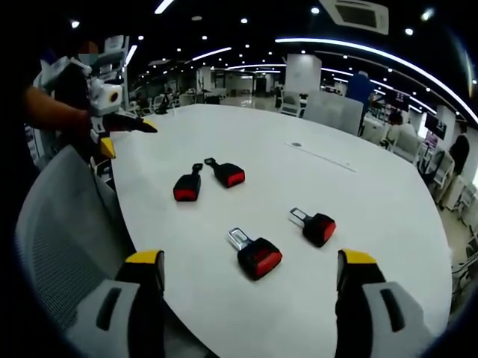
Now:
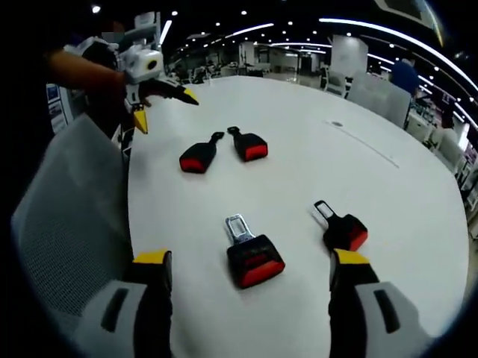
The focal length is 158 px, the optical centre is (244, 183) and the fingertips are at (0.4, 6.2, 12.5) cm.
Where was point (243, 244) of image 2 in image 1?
[248, 246]
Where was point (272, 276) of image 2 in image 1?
[275, 265]
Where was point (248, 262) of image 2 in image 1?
[256, 257]
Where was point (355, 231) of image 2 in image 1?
[326, 224]
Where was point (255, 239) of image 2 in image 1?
[255, 241]
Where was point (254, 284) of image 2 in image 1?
[264, 274]
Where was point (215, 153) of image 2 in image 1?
[200, 182]
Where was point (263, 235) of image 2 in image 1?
[260, 237]
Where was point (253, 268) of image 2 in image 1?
[261, 261]
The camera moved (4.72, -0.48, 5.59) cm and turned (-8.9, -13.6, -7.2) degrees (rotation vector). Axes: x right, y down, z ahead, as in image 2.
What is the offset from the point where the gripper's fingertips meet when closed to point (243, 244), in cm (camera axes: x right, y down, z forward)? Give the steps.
Same point in image 1: (248, 246)
Lens distortion: small
Corrected for the turn = (248, 246) rotated by (8.9, 13.6, 7.2) degrees = (279, 223)
Shift in x = 279 - 243 = 36 px
Pixels from centre = 279 - 244 = 35 px
Depth = (focal length × move right - pixels from centre × move ahead) / shift = (158 × 4.72 - 35 × 5.59) / 36 = (745.76 - 195.65) / 36 = 550.11 / 36 = 15.3 cm
Right of the camera ≈ -0.1 cm
Down from the camera ≈ 6.2 cm
From the fingertips = (right, down, depth) - fingertips = (-0.1, 6.2, 15.3) - (0.4, 6.2, 12.5) = (-0.5, 0.0, 2.8) cm
Between the fingers? no
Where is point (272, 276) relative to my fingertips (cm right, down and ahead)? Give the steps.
Same point in image 1: (275, 265)
Lens distortion: noticeable, but triangulation still works here
Corrected for the turn = (275, 265) rotated by (8.9, 13.6, 7.2) degrees = (303, 246)
Shift in x = 303 - 272 = 31 px
Pixels from centre = 303 - 244 = 59 px
Depth = (focal length × move right - pixels from centre × move ahead) / shift = (158 × 4.72 - 59 × 5.59) / 31 = (745.76 - 329.81) / 31 = 415.95 / 31 = 13.4 cm
Right of the camera ≈ 2.8 cm
Down from the camera ≈ 9.1 cm
From the fingertips = (right, down, depth) - fingertips = (2.8, 9.1, 13.4) - (0.4, 6.2, 12.5) = (2.4, 2.9, 0.9) cm
Between the fingers? no
